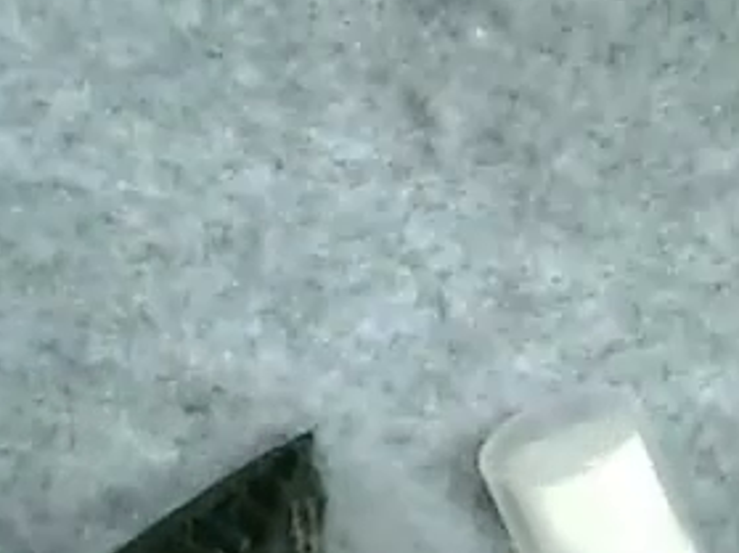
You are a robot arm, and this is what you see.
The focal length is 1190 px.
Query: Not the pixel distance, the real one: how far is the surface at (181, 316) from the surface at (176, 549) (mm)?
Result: 24 mm
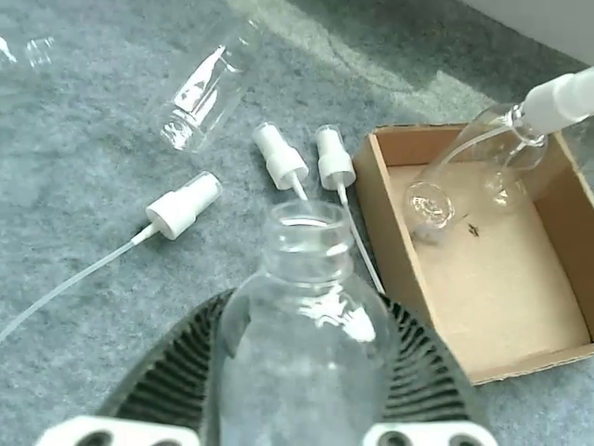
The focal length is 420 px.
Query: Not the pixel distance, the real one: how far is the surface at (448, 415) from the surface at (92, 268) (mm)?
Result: 199 mm
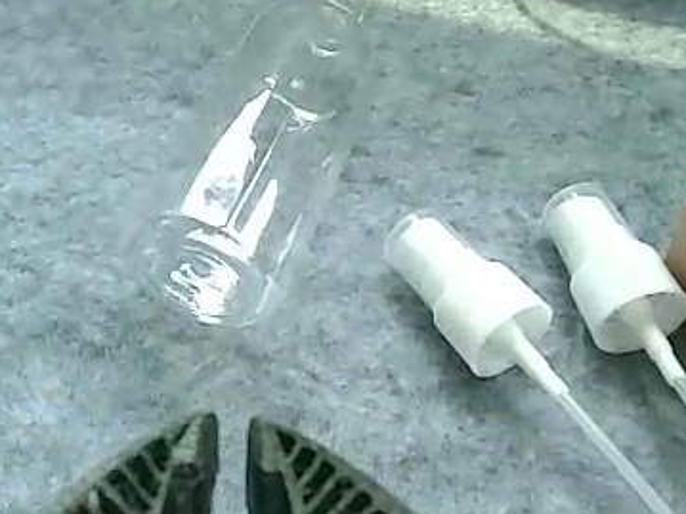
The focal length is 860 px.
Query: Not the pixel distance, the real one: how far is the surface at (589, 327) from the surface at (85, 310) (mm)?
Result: 126 mm
